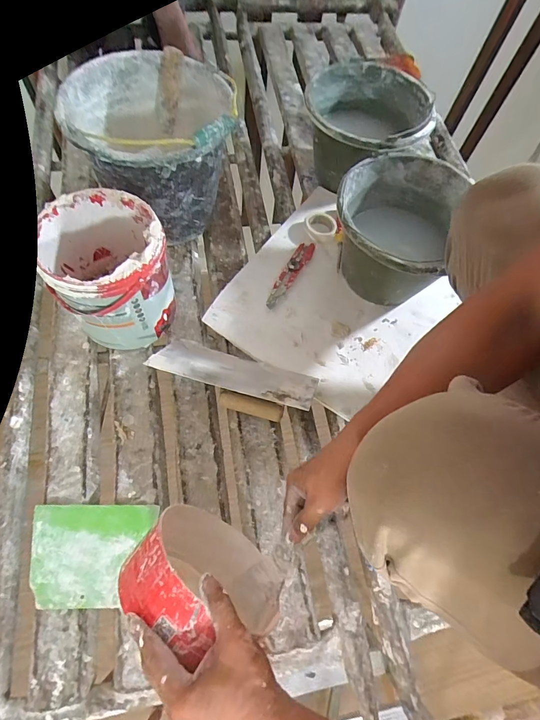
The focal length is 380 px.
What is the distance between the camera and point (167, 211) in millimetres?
651

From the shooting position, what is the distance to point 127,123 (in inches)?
26.40

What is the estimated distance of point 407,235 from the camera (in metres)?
0.703

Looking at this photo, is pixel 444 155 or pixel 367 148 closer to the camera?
pixel 367 148

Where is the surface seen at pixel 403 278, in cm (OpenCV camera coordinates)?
(20.6, -12.6, 58.5)

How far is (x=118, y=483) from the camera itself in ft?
1.869

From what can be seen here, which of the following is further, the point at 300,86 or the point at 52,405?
the point at 300,86

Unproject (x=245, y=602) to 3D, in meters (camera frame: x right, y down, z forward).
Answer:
(-0.030, 0.290, 0.455)

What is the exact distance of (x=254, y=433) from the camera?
0.623 meters

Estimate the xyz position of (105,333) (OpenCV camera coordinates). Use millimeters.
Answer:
(-263, -42, 607)

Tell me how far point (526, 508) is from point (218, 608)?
0.921ft

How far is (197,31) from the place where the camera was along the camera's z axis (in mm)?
1012

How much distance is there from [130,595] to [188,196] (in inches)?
22.70

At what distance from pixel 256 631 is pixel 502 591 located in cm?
32.1

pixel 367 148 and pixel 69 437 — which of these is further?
pixel 367 148

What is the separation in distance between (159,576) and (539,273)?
454 millimetres

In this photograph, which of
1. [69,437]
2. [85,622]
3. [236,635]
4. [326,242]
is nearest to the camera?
[236,635]

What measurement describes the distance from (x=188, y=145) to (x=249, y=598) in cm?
59.0

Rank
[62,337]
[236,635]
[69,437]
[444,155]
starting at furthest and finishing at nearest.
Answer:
[444,155] > [62,337] > [69,437] > [236,635]

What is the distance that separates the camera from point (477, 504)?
0.215m

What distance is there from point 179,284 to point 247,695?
1.972 feet

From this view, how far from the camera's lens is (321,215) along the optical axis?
2.530ft

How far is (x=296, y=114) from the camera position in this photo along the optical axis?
91.6cm
